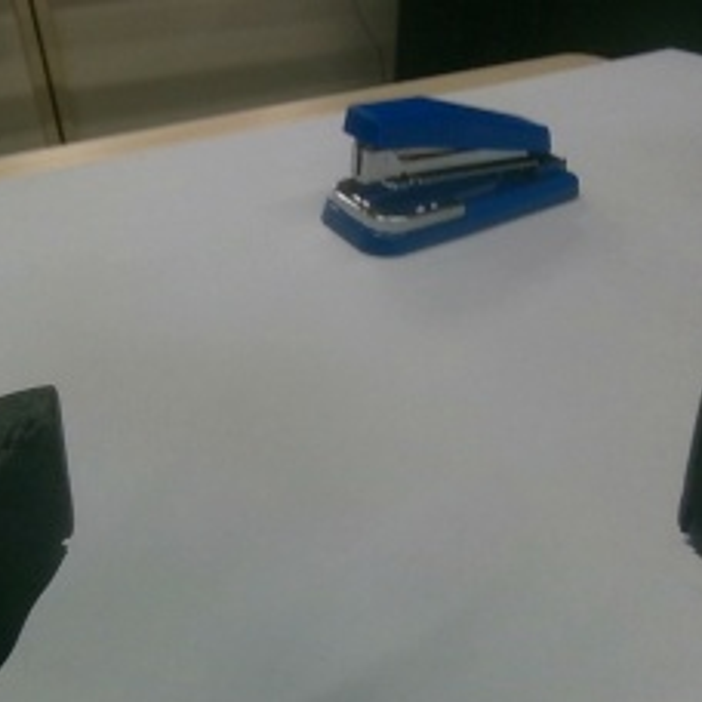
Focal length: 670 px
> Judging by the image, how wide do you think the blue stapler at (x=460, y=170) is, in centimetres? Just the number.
6.1
